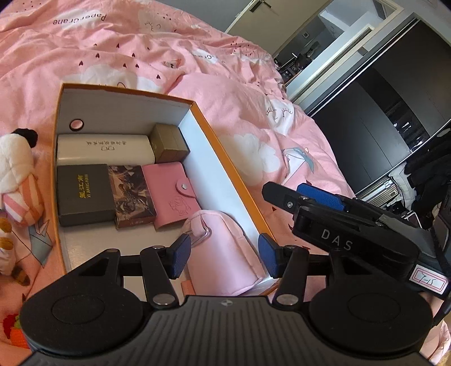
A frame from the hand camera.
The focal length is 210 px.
pixel of the black box - column 84, row 194
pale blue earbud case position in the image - Pale blue earbud case not found
pink wallet (x, y) - column 172, row 197
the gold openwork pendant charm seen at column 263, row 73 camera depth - Not in this picture
pixel of the pink pouch - column 225, row 247
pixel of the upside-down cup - No upside-down cup visible
small brown box position in the image - column 169, row 144
